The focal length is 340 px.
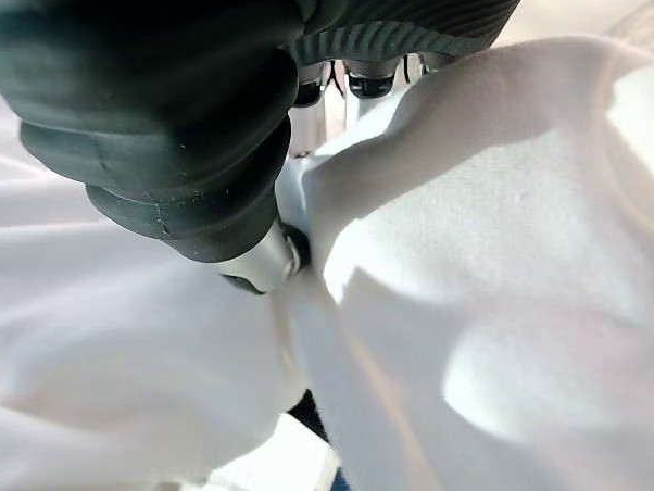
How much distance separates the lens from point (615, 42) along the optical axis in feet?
0.306

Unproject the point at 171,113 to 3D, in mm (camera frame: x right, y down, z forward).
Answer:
(-22, -19, 48)

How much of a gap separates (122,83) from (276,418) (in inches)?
4.29

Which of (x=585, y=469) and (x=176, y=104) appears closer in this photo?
(x=176, y=104)

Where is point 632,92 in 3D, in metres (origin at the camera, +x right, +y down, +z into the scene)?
(0.078, -0.039, 0.092)

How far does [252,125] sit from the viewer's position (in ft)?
0.196

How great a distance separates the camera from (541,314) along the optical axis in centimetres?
10.1

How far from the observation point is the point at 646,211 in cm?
9.0

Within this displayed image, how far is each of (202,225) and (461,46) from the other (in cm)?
7.5

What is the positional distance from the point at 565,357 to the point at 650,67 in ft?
0.257

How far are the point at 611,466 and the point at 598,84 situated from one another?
3.96 inches

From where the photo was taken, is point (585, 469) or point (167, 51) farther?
point (585, 469)

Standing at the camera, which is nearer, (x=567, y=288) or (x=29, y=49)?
(x=29, y=49)

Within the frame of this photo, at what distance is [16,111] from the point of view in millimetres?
48

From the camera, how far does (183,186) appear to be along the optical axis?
58mm

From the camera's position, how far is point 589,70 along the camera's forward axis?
9.4 cm

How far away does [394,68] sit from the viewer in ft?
0.359

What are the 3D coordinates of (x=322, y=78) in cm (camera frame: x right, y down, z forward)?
(-0.2, -5.8, 12.2)

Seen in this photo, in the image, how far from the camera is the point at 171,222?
0.205 ft

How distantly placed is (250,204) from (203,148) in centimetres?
1.5
